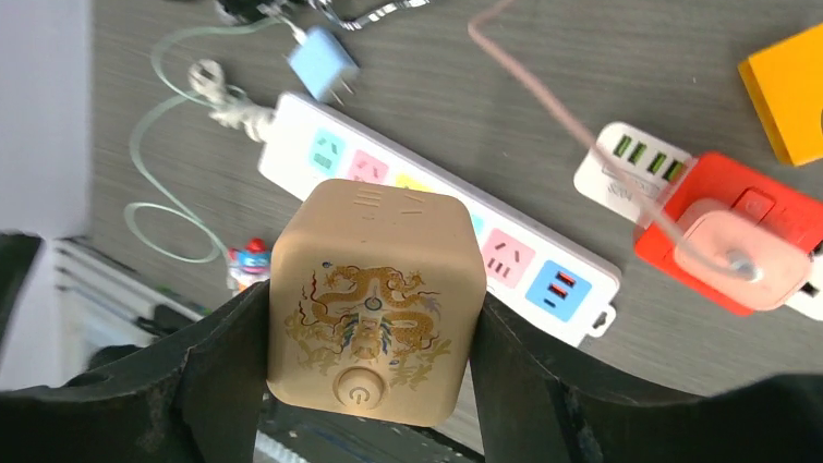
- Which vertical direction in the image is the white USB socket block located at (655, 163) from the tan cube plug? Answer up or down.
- up
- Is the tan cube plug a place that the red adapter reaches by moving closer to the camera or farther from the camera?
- closer
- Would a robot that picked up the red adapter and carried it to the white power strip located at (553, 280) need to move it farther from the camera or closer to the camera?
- farther
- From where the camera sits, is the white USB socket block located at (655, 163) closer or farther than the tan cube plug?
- farther
